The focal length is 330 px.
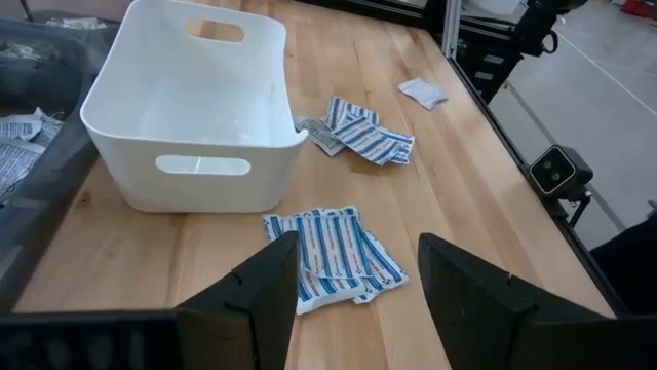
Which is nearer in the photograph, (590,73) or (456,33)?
(456,33)

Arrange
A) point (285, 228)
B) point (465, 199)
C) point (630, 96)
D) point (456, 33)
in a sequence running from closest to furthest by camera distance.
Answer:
point (285, 228) → point (465, 199) → point (456, 33) → point (630, 96)

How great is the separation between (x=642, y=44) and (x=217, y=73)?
533.2cm

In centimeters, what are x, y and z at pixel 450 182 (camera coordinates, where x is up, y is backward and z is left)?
(0.6, -36.5, -13.0)

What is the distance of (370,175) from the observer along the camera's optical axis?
340mm

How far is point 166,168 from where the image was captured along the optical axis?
0.220 m

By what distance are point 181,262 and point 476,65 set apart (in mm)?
735

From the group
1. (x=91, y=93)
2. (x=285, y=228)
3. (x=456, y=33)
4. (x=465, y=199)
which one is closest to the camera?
(x=91, y=93)

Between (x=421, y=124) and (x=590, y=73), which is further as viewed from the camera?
(x=590, y=73)

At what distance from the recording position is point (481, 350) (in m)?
0.070

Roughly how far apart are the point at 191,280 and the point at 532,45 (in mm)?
826

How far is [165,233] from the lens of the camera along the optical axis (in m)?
0.243

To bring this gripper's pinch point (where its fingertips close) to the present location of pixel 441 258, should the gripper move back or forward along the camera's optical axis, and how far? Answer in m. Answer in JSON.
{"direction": "back", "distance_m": 0.022}

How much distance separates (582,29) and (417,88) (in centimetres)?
457.7

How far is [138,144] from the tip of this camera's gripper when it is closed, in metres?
0.154

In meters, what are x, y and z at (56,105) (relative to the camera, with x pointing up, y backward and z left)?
(0.068, -0.271, 0.226)

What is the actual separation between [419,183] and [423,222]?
0.051 meters

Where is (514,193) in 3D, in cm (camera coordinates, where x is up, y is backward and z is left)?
(-0.6, -38.2, -21.2)

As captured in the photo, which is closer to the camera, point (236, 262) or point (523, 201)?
point (236, 262)

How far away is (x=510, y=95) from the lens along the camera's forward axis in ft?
8.597

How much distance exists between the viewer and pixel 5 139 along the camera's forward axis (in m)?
0.219

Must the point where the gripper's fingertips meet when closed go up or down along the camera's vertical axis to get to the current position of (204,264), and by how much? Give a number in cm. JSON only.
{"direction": "down", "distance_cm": 3.5}

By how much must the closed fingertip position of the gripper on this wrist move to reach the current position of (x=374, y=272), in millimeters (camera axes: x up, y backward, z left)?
(-47, -152, -24)

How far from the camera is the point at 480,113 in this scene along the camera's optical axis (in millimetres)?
490

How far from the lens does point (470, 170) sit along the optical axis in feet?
1.282

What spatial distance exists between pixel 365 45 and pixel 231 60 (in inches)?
10.77

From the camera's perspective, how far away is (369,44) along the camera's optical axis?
21.84 inches
